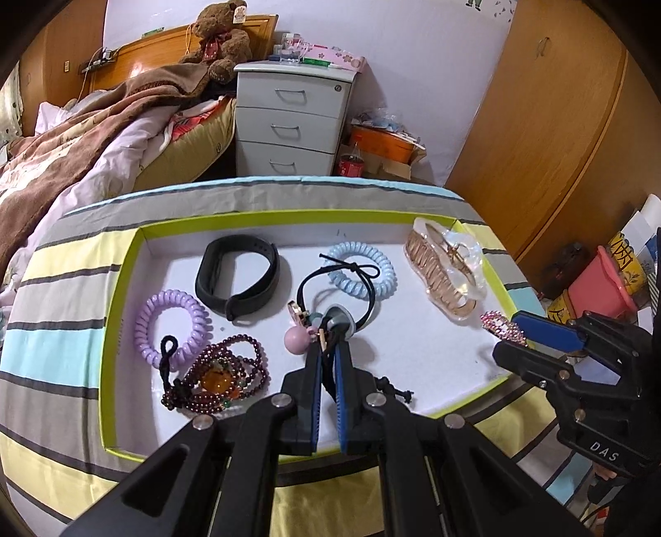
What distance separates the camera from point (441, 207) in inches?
11.53

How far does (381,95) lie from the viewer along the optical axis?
0.958 meters

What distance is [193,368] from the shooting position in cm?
12.0

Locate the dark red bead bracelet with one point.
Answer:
(219, 376)

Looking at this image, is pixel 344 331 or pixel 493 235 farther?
pixel 493 235

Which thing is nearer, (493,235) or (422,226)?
(422,226)

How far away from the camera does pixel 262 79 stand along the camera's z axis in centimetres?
61.8

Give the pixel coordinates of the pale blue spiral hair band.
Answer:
(364, 269)

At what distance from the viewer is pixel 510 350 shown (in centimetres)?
11.4

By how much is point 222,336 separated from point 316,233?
0.105 metres

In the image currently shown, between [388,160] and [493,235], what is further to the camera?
[388,160]

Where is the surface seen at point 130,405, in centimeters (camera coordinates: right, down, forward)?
(-11.0, 6.8, 9.9)

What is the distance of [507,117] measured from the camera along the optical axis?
633 mm

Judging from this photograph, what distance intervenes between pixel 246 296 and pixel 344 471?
0.379 ft

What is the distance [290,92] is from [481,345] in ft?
2.851

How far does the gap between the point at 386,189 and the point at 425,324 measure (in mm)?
179

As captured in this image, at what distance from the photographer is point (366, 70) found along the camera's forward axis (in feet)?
2.858

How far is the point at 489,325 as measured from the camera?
0.131m

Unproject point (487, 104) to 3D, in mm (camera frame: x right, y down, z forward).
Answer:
(746, -836, 779)
